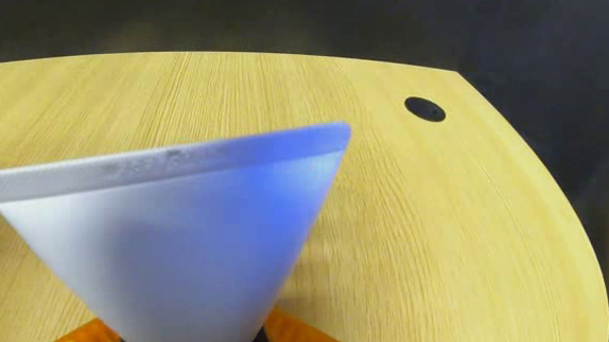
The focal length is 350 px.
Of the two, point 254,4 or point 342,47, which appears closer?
point 254,4

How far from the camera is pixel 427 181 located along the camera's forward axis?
308mm

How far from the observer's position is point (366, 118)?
0.368 meters

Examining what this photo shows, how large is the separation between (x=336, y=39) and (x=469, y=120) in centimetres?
21.8

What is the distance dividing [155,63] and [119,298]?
1.352 feet

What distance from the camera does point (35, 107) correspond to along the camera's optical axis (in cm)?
29.2

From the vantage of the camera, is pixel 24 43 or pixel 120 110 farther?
pixel 24 43

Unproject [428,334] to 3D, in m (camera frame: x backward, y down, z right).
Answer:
(-0.198, 0.122, 0.094)

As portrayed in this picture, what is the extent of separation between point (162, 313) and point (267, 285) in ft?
0.093

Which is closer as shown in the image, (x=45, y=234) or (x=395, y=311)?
(x=45, y=234)

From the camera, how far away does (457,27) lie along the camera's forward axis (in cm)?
43.4

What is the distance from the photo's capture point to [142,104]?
0.326 meters

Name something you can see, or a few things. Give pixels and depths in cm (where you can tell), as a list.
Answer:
- table (359, 212): 26.7 cm
- white tube (173, 244)

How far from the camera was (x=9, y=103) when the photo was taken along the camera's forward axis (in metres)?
0.289

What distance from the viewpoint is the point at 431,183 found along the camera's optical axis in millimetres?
307

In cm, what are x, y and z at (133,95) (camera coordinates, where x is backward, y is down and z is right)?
(-33.5, -9.7, -18.7)

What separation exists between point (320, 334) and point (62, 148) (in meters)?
0.284

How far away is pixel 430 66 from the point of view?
1.647ft
